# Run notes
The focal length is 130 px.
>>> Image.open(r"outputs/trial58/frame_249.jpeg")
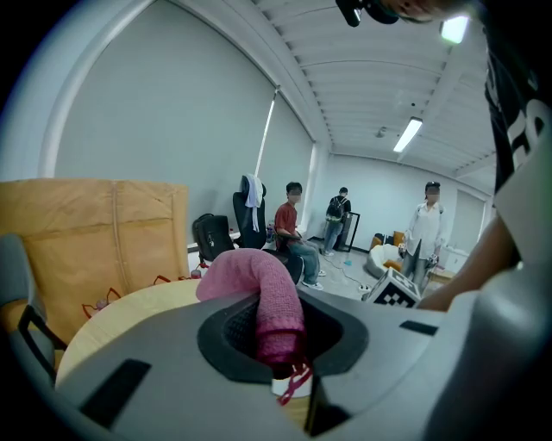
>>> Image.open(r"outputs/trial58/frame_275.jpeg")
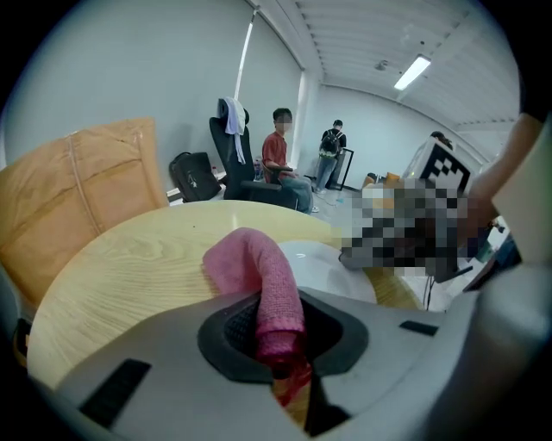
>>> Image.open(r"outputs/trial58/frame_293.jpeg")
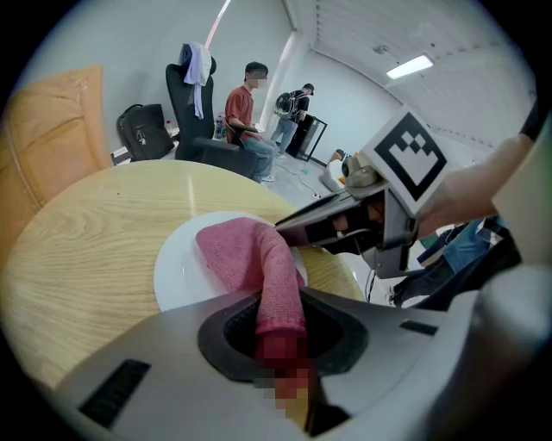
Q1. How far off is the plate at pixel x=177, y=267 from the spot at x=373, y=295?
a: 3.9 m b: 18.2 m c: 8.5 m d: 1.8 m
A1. d

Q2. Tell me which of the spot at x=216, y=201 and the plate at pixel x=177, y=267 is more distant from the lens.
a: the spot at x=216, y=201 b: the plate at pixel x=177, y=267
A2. a

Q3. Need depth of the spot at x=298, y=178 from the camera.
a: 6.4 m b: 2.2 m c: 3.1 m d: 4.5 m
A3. b

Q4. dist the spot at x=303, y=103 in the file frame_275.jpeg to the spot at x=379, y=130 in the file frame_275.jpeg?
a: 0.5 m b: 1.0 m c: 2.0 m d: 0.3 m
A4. c

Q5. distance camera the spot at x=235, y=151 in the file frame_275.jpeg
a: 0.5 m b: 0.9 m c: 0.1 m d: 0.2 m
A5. b

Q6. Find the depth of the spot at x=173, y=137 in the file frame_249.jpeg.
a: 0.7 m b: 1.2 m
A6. a

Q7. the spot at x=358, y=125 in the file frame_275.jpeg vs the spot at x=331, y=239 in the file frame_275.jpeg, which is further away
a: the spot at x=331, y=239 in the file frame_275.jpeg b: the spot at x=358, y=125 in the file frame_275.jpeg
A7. b

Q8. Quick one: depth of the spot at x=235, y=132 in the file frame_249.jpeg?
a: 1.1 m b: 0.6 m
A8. a

